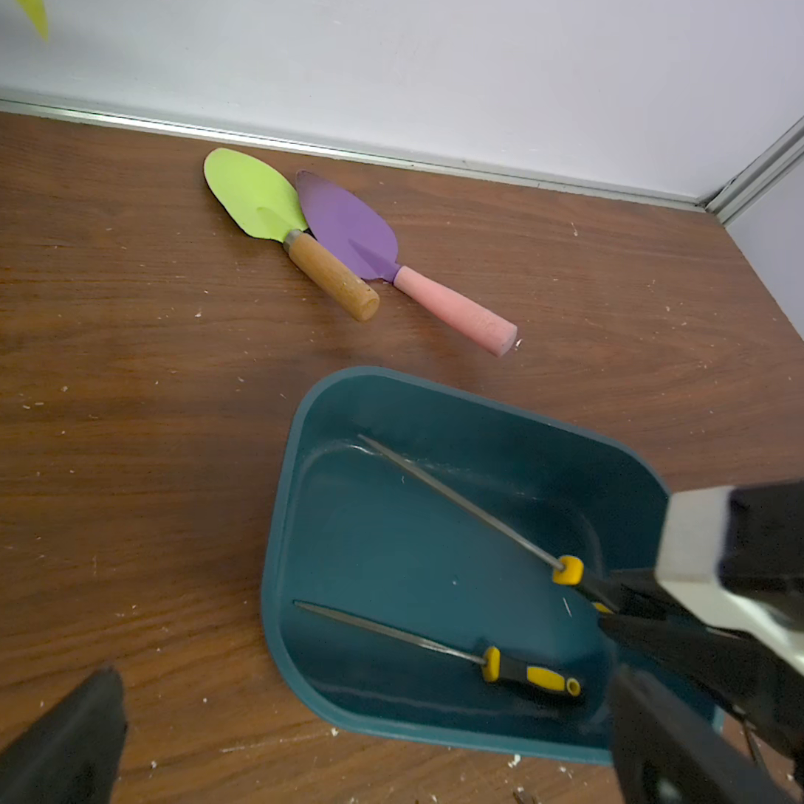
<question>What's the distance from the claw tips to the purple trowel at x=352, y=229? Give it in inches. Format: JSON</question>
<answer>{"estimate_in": 14.4}</answer>
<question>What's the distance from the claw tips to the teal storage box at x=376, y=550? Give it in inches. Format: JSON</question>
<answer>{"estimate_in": 8.0}</answer>
